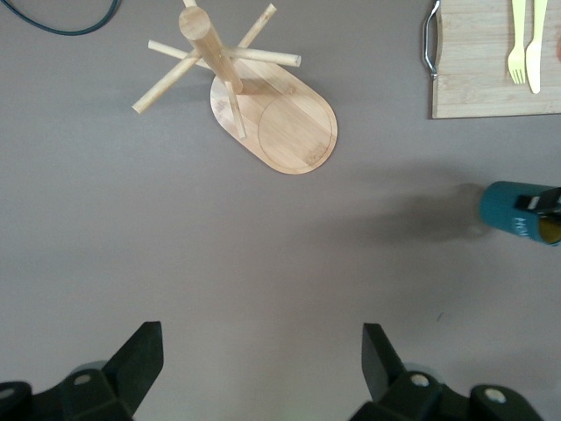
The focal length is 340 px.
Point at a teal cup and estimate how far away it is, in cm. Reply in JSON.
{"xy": [501, 210], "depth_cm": 51.8}
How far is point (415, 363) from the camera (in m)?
0.646
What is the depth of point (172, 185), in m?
0.568
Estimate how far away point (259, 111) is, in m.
0.540
